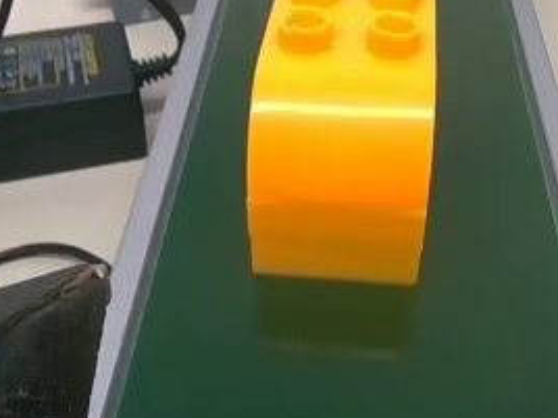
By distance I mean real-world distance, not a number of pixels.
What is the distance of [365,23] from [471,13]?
104 millimetres

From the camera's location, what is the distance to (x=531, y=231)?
0.539ft

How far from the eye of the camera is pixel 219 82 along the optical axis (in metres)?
0.207

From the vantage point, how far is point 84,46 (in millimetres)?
326

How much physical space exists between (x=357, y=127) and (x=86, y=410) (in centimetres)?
6.0

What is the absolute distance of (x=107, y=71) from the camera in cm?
31.5

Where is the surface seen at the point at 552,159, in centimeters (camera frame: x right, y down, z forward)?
(6.1, -1.1, 18.2)

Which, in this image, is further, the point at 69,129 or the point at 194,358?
the point at 69,129

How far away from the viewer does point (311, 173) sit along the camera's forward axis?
13.3cm

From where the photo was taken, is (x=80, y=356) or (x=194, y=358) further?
(x=194, y=358)

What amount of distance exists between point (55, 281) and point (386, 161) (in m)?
0.059

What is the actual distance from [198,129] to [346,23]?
2.32 inches

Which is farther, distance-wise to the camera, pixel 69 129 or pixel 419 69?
pixel 69 129

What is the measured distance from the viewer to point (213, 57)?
21.6cm

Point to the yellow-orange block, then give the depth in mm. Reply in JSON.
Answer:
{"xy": [342, 127], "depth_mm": 129}

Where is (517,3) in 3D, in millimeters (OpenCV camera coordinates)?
(70, -61, 240)

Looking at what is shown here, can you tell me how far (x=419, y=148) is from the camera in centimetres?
13.0

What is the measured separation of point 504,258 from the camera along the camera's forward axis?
159 millimetres
